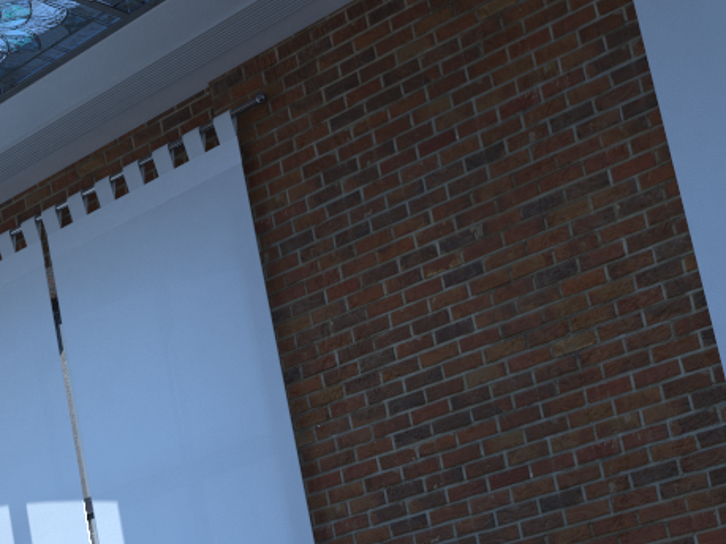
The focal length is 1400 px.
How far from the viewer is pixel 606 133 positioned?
198 inches

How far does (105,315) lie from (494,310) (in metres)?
2.01

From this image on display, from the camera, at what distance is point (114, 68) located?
597 centimetres

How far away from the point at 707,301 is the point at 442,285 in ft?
3.68

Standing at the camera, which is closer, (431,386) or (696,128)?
(696,128)

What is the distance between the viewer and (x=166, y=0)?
5.54 metres

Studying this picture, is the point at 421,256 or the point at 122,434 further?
the point at 122,434

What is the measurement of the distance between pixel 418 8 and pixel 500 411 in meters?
1.61

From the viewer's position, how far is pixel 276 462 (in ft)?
18.6

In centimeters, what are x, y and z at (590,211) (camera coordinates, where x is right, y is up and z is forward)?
(81, 21, 501)

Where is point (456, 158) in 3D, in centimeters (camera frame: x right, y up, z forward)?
(36, 42, 540)

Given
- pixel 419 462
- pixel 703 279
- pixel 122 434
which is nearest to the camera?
pixel 703 279

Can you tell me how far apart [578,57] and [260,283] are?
1598 mm

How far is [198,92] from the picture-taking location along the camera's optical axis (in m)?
6.32

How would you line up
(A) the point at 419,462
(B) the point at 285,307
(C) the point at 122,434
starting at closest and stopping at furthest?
(A) the point at 419,462 < (B) the point at 285,307 < (C) the point at 122,434

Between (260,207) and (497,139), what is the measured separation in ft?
3.85

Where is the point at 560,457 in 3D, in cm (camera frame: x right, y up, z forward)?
(71, -66, 495)

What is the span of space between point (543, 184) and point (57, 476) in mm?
2732

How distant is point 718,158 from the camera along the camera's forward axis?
4661mm

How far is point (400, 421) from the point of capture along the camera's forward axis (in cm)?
540

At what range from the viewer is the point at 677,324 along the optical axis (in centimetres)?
475

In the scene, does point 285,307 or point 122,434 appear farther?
point 122,434

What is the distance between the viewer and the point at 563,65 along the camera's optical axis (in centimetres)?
516
